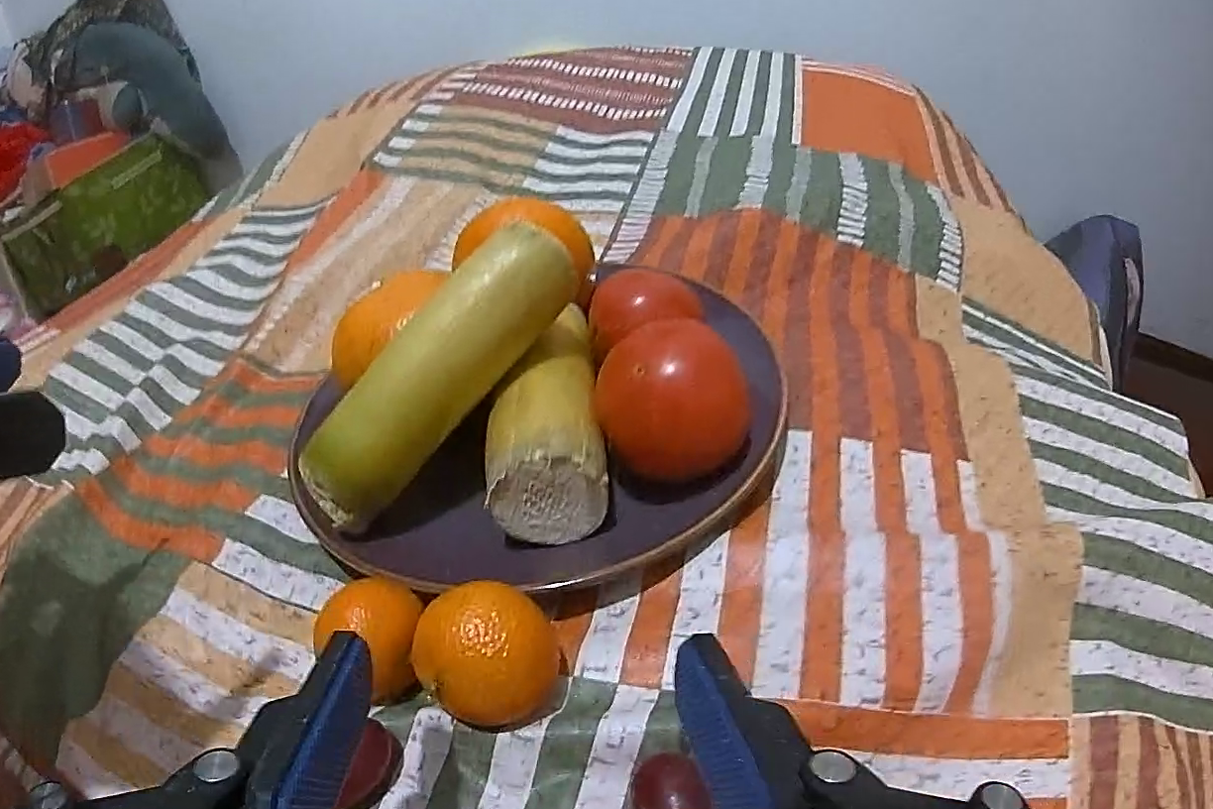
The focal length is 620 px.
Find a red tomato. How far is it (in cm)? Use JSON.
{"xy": [672, 406], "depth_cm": 17.0}
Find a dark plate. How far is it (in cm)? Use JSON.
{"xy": [435, 540], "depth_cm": 20.2}
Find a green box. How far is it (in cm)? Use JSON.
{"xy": [132, 200], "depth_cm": 114.5}
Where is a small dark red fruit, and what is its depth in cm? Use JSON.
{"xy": [672, 804], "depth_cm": 12.4}
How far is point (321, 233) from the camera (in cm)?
35.7
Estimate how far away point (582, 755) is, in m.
0.143
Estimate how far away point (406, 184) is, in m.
0.381
